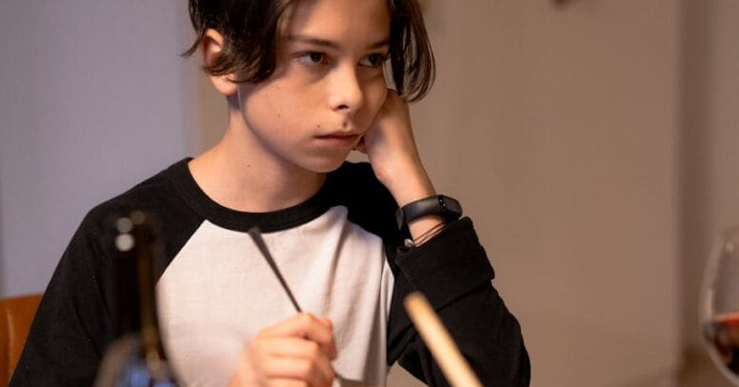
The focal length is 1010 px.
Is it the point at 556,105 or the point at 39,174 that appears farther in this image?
the point at 556,105

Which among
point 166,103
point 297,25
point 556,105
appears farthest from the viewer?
point 556,105

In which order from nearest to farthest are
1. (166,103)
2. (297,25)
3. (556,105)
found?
(297,25), (166,103), (556,105)

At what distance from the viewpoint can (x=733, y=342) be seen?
697mm

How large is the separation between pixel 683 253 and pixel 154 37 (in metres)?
2.14

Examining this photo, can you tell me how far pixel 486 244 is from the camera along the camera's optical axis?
2.50m

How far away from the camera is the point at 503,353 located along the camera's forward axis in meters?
1.08

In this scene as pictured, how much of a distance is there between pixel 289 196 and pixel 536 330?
1636 mm

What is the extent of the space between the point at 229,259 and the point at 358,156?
1057mm

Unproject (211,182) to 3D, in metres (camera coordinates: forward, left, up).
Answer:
(1.14, 0.18, 0.01)

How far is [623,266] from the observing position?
2878 mm

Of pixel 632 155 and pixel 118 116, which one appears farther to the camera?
pixel 632 155

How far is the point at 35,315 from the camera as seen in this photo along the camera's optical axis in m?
1.05

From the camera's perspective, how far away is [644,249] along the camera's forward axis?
2927mm

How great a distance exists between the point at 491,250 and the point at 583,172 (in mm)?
399

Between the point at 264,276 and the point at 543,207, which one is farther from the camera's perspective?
the point at 543,207

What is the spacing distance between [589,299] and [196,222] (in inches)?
74.4

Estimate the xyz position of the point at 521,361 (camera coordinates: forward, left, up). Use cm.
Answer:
(110, -17, -18)

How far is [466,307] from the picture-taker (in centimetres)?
107

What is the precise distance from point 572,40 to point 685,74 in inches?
32.3

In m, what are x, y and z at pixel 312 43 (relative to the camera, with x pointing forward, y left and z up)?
(1.02, 0.06, 0.15)

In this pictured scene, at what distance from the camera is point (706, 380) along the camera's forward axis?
3.11m

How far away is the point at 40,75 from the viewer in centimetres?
198
